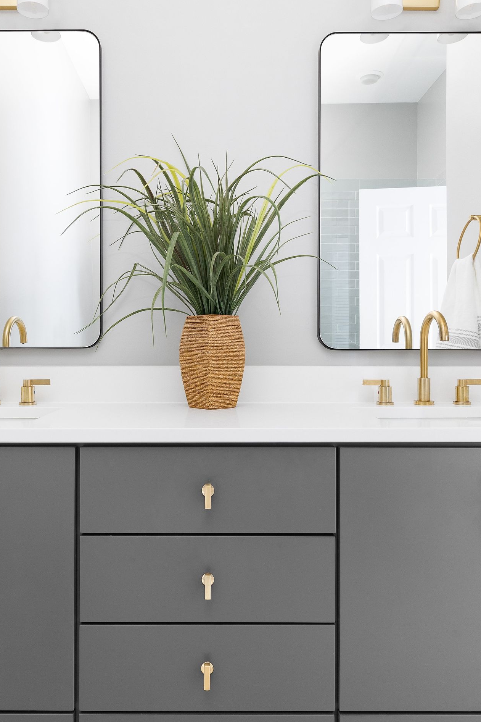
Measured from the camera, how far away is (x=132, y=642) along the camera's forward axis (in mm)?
1180

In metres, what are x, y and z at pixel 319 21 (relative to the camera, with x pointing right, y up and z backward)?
(0.21, 0.90, -1.66)

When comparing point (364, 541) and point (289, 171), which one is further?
point (289, 171)

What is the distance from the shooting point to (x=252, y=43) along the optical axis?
1651mm

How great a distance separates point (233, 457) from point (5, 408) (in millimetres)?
648

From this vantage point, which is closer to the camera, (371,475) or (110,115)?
(371,475)

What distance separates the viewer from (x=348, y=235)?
1676 mm

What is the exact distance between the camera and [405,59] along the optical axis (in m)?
1.67

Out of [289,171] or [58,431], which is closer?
[58,431]

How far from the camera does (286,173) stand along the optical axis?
167 centimetres

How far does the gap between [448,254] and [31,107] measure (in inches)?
45.9

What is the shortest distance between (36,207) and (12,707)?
1.16 meters

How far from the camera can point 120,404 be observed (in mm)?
1643

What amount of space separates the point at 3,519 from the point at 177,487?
0.33m

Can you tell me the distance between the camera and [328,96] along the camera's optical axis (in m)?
1.66

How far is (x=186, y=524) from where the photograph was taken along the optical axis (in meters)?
1.18

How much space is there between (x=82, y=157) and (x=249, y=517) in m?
1.04

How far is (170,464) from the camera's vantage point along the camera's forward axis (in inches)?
46.7

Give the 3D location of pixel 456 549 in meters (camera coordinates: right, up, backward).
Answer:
(0.40, -0.35, -1.22)

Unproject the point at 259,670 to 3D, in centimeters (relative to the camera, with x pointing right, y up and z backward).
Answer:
(4, -58, -119)

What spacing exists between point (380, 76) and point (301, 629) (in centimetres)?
136
